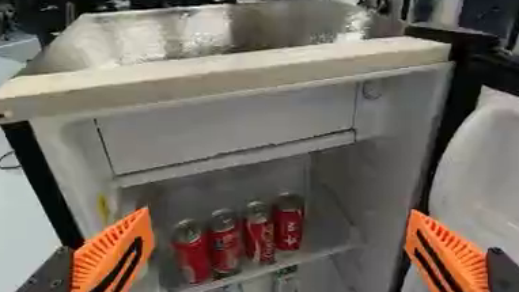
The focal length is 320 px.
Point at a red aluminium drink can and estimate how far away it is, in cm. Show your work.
Pixel: (188, 238)
Edge pixels: (183, 221), (199, 281)
Span in the image = √((199 - 183)² + (281 - 221)²) = 62 px
Physical span ≈ 11.0 cm
Depth = focal length · physical span / span in the image = 320 · 11.0 / 62 = 56.8 cm
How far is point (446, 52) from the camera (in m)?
0.36
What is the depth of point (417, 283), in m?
0.45
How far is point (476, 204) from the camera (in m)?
0.37
